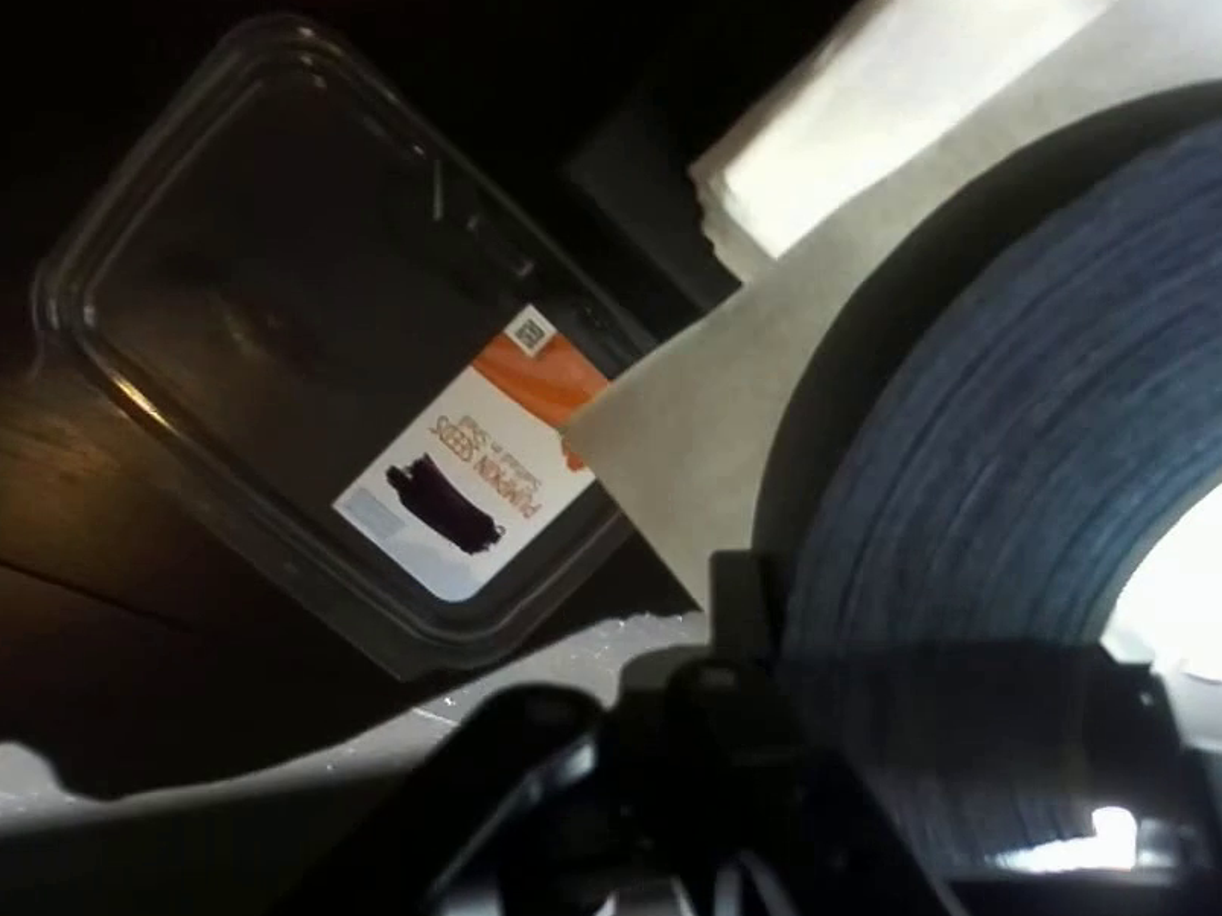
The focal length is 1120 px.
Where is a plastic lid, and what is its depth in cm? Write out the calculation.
Position in the image: (303, 292)
Opposite edges: (131, 155), (587, 571)
Apparent span = √((587 - 131)² + (571 - 155)²) = 617 px
True span ≈ 17.6 cm
Depth = focal length × true span / apparent span = 1120 × 17.6 / 617 = 31.9 cm
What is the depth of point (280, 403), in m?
0.33
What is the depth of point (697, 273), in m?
0.33
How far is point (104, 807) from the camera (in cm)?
37.7
